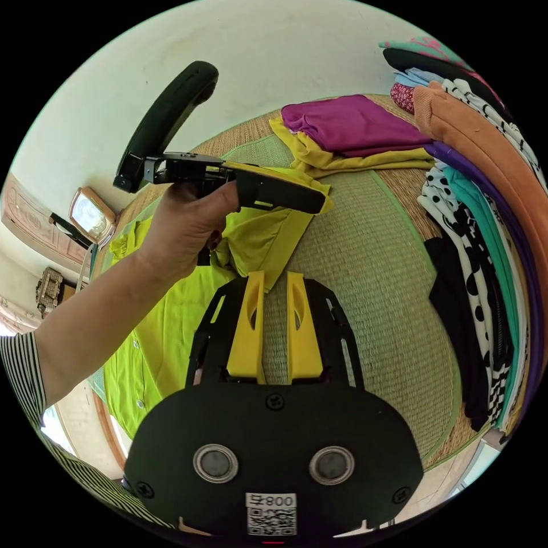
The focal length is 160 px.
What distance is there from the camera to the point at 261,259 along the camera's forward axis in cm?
21.2

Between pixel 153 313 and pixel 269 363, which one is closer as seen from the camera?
pixel 269 363

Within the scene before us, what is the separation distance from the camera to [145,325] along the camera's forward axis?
260 mm

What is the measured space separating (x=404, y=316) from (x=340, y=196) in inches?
7.35

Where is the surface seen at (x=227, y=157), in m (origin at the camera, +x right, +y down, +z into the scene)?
(-0.132, -0.333, 0.378)

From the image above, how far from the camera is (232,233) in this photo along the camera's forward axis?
8.90 inches

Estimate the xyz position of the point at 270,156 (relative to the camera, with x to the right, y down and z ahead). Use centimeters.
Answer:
(-0.9, -27.4, 31.6)

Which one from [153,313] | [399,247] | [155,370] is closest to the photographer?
[399,247]

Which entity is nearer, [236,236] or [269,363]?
[269,363]

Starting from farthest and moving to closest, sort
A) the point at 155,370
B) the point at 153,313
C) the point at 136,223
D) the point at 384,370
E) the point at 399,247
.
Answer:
the point at 136,223 → the point at 153,313 → the point at 155,370 → the point at 399,247 → the point at 384,370

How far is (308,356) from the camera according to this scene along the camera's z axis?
0.06 m

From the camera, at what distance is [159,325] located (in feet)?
0.82

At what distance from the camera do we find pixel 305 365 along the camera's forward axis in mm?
60

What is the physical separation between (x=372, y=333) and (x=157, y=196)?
75.1 centimetres

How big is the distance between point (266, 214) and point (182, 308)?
20.4 cm

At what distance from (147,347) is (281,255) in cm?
30.6

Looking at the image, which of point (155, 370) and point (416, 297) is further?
point (155, 370)

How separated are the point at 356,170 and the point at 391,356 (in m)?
0.28

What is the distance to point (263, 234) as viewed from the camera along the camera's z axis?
22.1 cm

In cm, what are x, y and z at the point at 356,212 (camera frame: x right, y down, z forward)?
(11.5, -8.7, 19.9)

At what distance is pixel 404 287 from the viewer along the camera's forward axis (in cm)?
14.7

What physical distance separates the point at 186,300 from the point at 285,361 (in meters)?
0.18

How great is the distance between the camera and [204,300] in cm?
22.9
